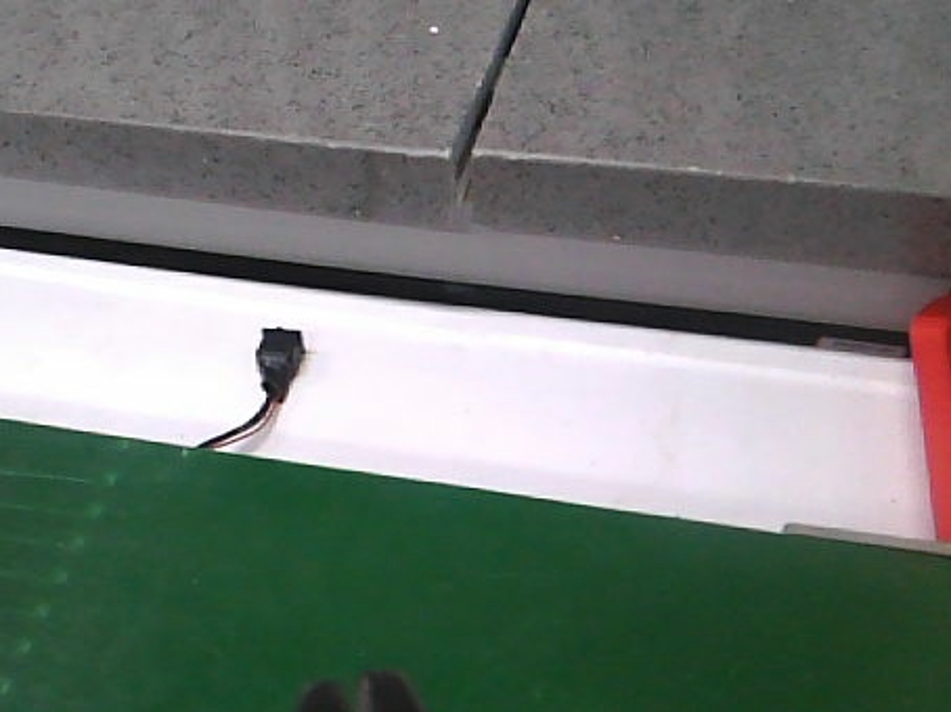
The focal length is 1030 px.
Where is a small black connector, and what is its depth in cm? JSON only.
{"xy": [279, 354], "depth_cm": 50.2}
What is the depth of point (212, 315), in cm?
55.1
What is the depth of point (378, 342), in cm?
52.7
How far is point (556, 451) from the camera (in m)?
0.47
